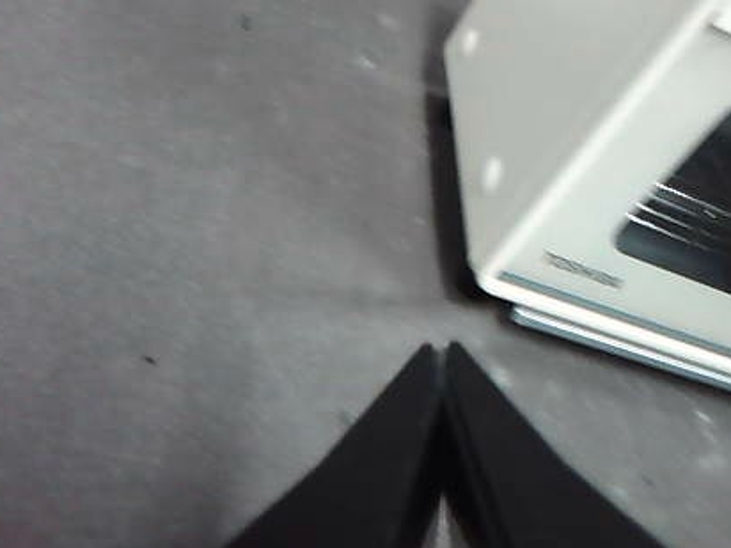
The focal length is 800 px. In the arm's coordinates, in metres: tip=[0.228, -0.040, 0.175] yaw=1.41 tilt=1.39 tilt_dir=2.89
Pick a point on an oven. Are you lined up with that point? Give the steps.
Oven: at (698, 98)
Spot straight below the gripper: below the image
Offset right in the image ~ 0.102 m
Offset up in the image ~ 0.176 m
Image right, in the arm's axes = (cos(yaw), sin(yaw)) = (cos(1.41), sin(1.41)) = (0.160, 0.987)
Image up, in the arm's axes = (-sin(yaw), cos(yaw)) = (-0.987, 0.160)
Move = offset right * image right + offset up * image up = 0.102 * (0.160, 0.987) + 0.176 * (-0.987, 0.160) = (-0.157, 0.129) m
Target = tip + move = (0.228, -0.040) + (-0.157, 0.129) = (0.071, 0.089) m
Distance to move = sqrt((-0.157)**2 + 0.129**2) = 0.203 m
Lined up (within 0.02 m)? 0.203 >= 0.02, so no
